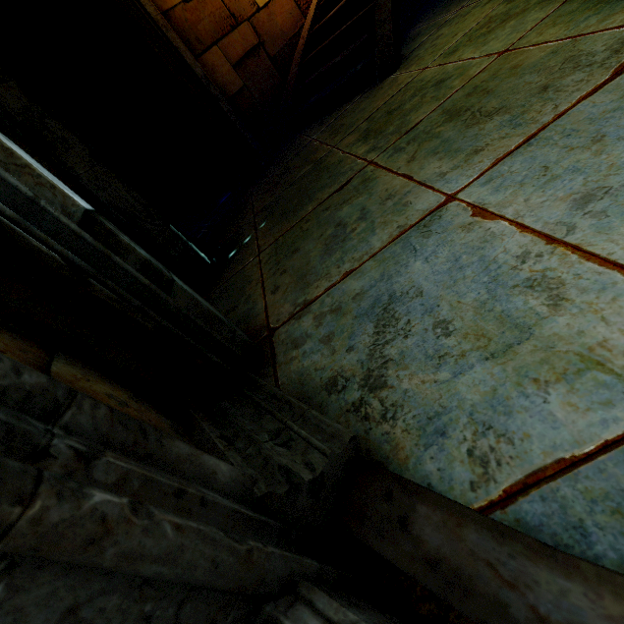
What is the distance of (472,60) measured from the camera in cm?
245

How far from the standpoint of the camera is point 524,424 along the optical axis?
73 centimetres

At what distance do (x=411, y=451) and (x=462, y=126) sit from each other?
1.89 meters

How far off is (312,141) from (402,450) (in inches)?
166

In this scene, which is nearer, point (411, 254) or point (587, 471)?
point (587, 471)

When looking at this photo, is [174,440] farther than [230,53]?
No

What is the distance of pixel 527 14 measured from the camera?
7.73 ft

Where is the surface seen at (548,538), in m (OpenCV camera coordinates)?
(0.45, 0.43, 0.59)

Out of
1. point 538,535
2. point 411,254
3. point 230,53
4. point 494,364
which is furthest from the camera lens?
point 230,53

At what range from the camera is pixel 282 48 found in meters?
5.60

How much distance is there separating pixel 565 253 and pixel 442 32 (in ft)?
13.3

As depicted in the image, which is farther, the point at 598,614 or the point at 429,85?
the point at 429,85

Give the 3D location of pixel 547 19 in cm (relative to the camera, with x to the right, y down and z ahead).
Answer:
(155, -193, 208)

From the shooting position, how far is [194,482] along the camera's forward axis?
61cm

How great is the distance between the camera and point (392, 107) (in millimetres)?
2936

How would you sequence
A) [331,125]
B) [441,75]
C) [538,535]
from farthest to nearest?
[331,125], [441,75], [538,535]

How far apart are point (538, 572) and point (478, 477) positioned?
0.19 metres

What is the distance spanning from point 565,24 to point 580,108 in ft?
3.62

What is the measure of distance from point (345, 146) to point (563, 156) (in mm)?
2214

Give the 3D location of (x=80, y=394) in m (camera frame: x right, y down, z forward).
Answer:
(-0.38, 0.13, 0.51)

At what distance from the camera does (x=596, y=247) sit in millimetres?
897

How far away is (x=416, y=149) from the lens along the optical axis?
80.3 inches

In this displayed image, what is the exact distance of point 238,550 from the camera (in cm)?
52
